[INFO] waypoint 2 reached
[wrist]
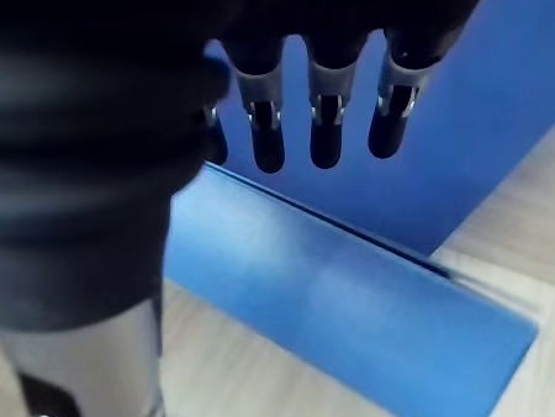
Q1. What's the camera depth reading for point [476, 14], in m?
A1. 0.14

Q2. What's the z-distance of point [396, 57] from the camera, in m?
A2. 0.11

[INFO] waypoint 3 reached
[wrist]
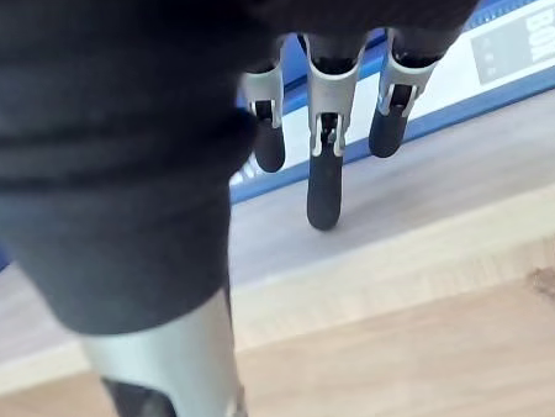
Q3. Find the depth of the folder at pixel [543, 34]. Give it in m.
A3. 0.18

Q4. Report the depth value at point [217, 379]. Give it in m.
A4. 0.07

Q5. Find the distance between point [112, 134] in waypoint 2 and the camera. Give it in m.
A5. 0.04

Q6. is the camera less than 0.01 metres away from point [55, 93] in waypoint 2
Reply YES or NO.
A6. NO

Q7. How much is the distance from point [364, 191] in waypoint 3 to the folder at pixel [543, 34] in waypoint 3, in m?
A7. 0.11

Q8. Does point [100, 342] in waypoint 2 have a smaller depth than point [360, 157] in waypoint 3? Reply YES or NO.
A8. YES

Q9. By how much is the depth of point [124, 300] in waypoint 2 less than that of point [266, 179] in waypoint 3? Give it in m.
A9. 0.21

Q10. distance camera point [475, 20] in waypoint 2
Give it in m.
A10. 0.14

